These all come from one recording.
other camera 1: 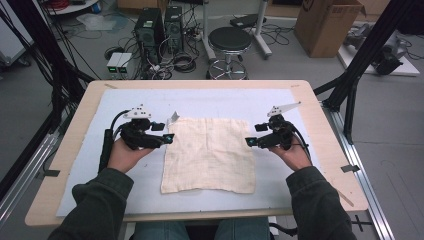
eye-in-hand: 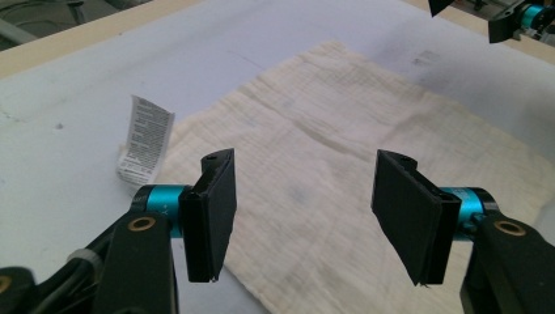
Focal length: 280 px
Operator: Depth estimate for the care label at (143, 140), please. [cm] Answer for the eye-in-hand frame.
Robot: ~20.8 centimeters
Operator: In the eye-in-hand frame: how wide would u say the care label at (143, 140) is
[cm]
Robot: ~3.0 centimeters
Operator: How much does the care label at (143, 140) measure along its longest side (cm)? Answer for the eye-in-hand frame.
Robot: ~6.3 centimeters
